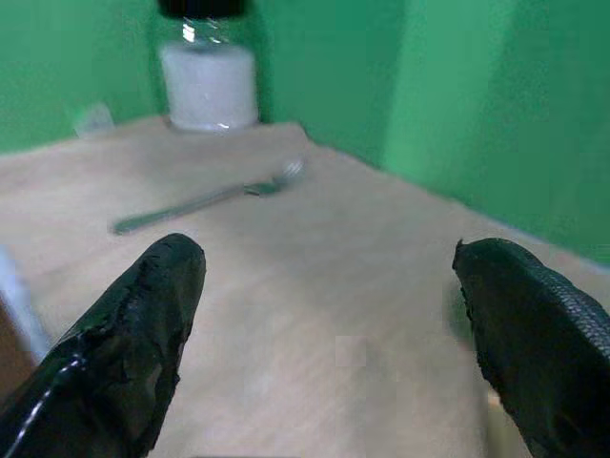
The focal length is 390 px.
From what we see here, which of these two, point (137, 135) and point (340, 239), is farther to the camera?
point (137, 135)

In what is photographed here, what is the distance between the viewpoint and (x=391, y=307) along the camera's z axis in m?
0.265

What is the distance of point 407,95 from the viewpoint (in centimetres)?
35.9

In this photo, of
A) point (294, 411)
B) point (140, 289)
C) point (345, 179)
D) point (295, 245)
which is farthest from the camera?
point (345, 179)

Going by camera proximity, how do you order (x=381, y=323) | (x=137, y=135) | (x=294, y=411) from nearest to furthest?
1. (x=294, y=411)
2. (x=381, y=323)
3. (x=137, y=135)

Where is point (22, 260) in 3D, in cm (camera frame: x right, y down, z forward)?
(-20.8, 2.6, 28.3)

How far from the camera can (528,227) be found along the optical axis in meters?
0.327

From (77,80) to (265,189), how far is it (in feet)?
0.844

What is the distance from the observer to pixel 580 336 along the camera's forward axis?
0.061 m

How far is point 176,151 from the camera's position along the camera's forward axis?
425mm

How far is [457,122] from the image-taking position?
334mm

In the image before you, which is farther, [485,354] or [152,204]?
[152,204]

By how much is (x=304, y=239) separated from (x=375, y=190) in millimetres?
105

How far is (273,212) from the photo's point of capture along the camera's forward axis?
342 millimetres

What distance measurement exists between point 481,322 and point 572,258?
28.4 cm

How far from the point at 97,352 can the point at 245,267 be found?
0.229m

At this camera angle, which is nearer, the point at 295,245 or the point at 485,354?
the point at 485,354

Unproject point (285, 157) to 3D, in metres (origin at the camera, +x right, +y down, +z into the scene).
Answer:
(-0.021, -0.073, 0.421)

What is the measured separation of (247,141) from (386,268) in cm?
23.8

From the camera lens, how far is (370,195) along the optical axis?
0.374m

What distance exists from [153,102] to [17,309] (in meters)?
0.321

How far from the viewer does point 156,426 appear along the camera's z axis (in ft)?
0.232

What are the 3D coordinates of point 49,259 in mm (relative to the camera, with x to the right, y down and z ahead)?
(-190, 25, 285)
